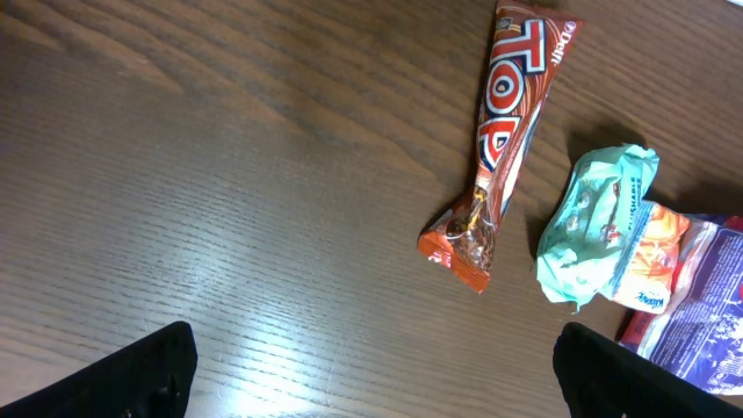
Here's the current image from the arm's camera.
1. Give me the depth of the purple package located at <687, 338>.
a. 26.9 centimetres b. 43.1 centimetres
a. 26.9 centimetres
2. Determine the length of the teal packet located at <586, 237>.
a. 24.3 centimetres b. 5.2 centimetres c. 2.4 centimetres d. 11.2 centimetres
d. 11.2 centimetres
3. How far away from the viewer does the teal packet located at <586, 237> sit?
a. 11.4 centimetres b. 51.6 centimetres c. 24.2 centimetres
c. 24.2 centimetres
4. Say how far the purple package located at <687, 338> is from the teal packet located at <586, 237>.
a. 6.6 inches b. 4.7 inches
b. 4.7 inches
